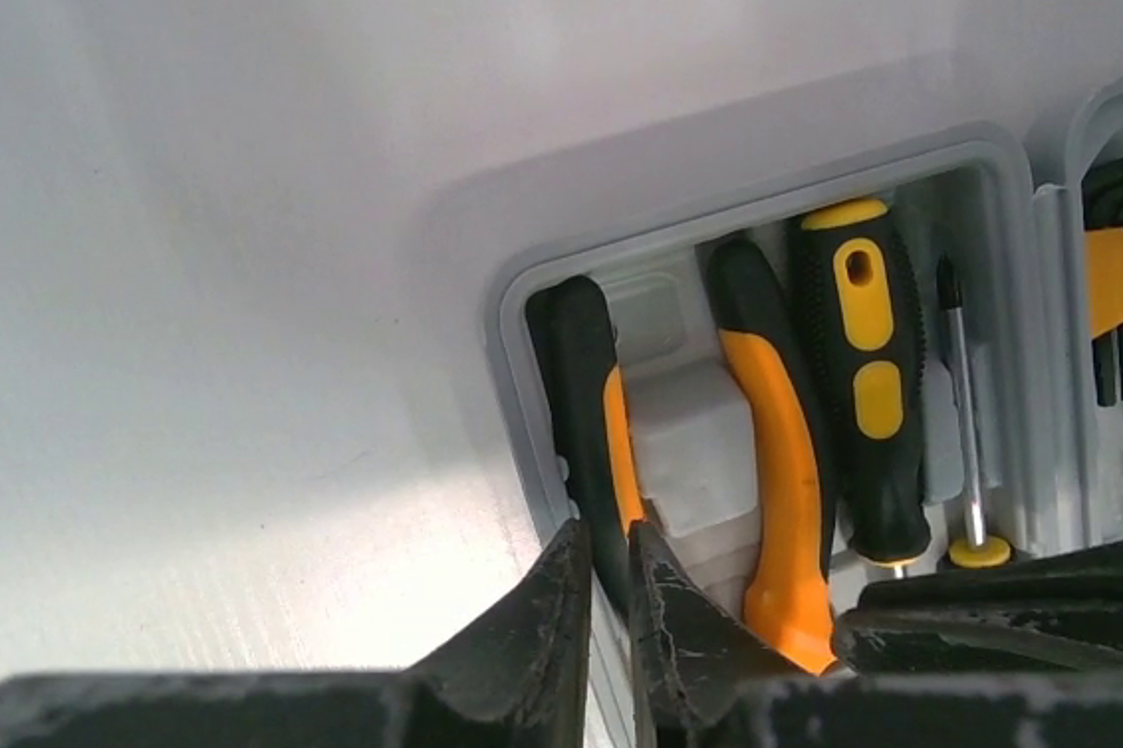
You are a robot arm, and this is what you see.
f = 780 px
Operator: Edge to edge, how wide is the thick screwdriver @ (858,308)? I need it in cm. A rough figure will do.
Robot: 2 cm
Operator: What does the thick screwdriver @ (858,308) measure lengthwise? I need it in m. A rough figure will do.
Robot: 0.08 m
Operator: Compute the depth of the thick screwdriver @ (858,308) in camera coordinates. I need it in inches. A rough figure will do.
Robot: 6 in
